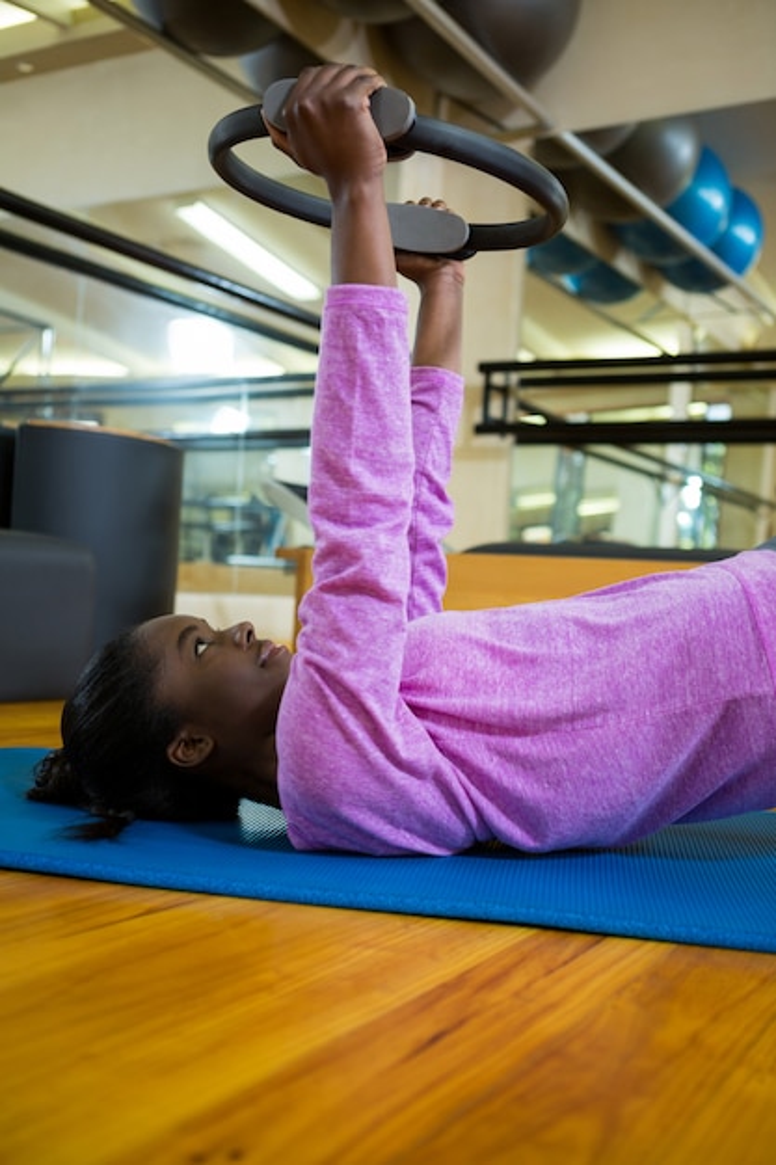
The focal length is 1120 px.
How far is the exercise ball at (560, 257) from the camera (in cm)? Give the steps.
Edges: (527, 265), (595, 257)
Actual size: about 31.6 cm
Size in the image = sqrt((595 - 527)^2 + (265 - 257)^2) = 68 px
Distance from the camera = focal length * actual size / size in the image = 1120 * 31.6 / 68 = 520.5 cm
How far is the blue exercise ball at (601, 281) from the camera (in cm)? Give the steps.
Edges: (562, 275), (640, 289)
Actual size: about 38.1 cm
Size in the image = sqrt((640 - 562)^2 + (289 - 275)^2) = 79 px
Distance from the camera = focal length * actual size / size in the image = 1120 * 38.1 / 79 = 540.2 cm
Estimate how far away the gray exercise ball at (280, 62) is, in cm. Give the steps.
Edges: (252, 87), (314, 55)
Actual size: about 25.2 cm
Size in the image = sqrt((314 - 252)^2 + (87 - 55)^2) = 70 px
Distance from the camera = focal length * actual size / size in the image = 1120 * 25.2 / 70 = 403.2 cm
